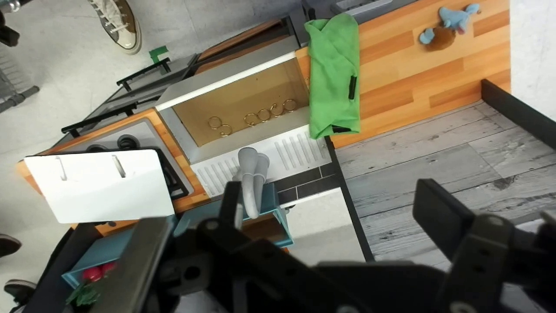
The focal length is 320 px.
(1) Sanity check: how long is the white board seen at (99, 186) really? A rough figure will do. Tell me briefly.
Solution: The length of the white board seen at (99, 186) is about 0.30 m.
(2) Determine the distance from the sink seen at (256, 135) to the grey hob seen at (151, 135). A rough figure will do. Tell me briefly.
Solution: From the sink seen at (256, 135) to the grey hob seen at (151, 135) it is 0.24 m.
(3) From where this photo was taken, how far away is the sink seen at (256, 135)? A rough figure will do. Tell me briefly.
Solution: The sink seen at (256, 135) lies at roughly 0.79 m from the camera.
